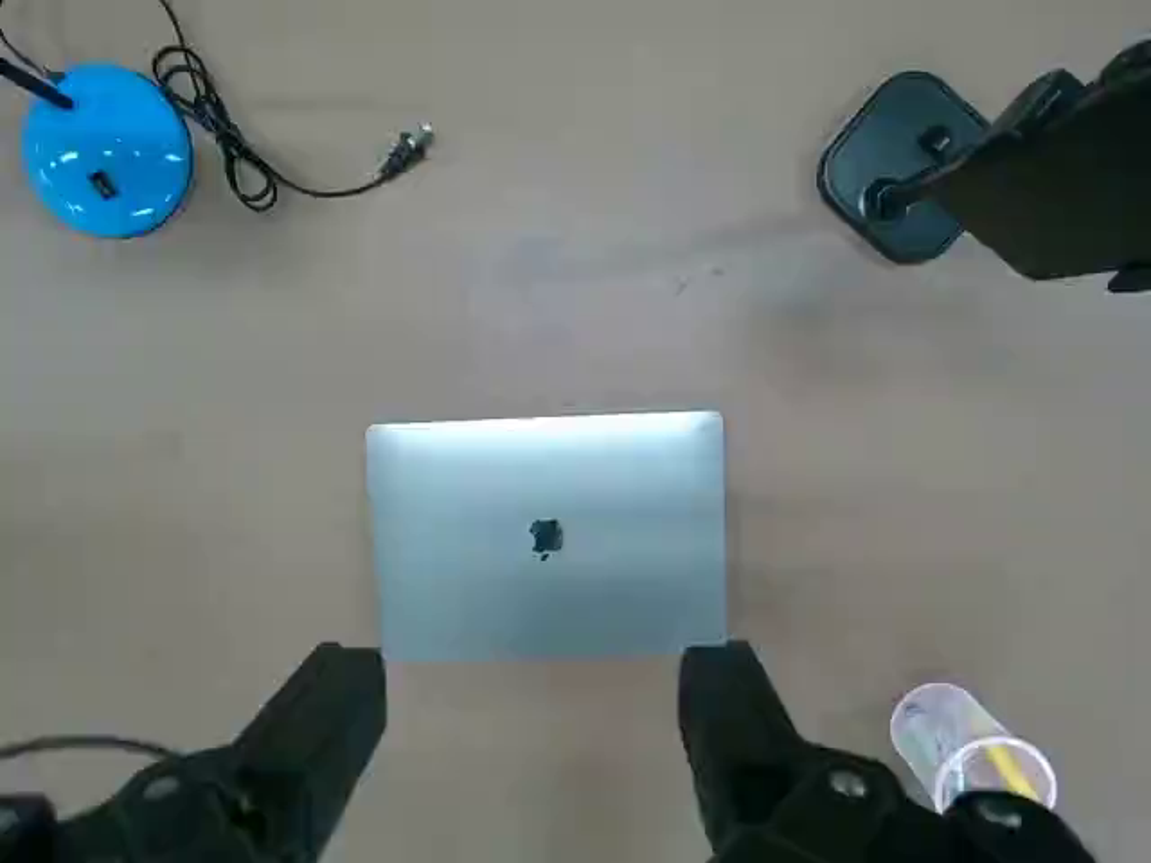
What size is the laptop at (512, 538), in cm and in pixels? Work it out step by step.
Physical span ≈ 30.1 cm
Edges: (375, 544), (723, 531)
Span in pixels = √((723 − 375)² + (544 − 531)²) = 348 px
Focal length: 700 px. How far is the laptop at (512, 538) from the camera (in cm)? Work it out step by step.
Distance from the camera = focal length × physical span / span in pixels = 700 × 30.1 / 348 = 60.5 cm
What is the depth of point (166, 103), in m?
0.57
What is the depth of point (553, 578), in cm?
60.2
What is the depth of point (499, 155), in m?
0.57
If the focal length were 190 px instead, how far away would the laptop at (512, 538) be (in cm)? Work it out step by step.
Distance from the camera = focal length × physical span / span in pixels = 190 × 30.1 / 348 = 16.4 cm
